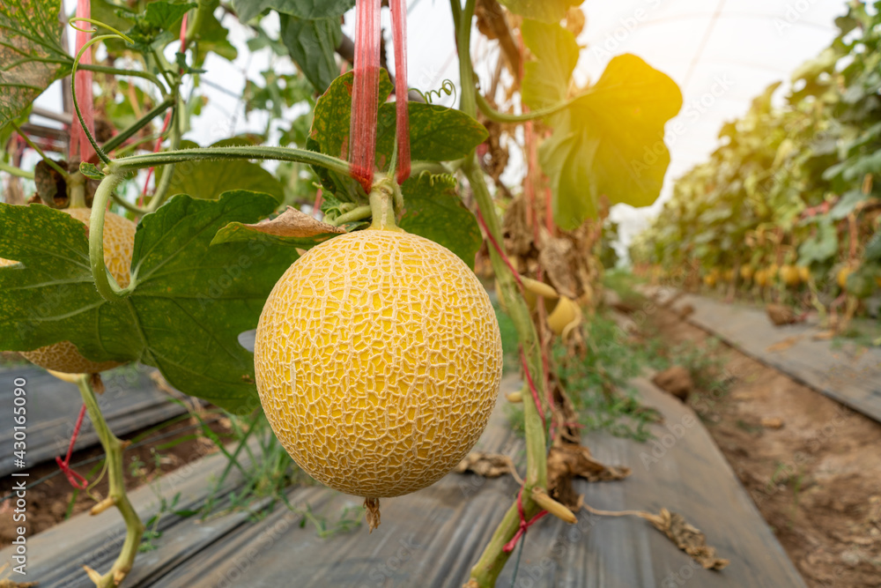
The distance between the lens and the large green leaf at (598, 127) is 43.9 centimetres.
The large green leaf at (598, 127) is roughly 15.0 centimetres across.
